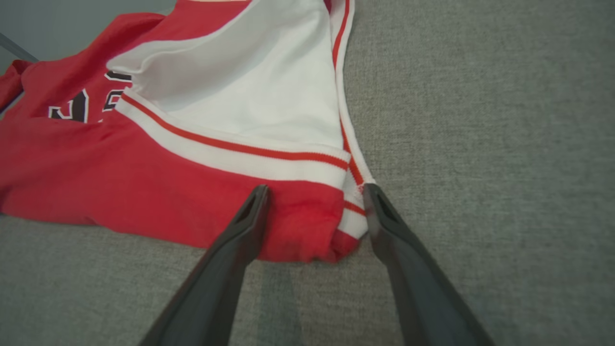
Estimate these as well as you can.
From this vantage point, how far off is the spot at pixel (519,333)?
The z-distance from the camera to the spot at pixel (519,333) is 70 mm.
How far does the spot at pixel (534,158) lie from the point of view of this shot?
The image puts the spot at pixel (534,158) at a depth of 88 mm.
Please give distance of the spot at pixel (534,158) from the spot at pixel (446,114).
A string stretched from the spot at pixel (534,158) to the spot at pixel (446,114) would measure 36 mm.
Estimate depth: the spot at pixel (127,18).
The estimated depth of the spot at pixel (127,18) from the camera is 212 mm.
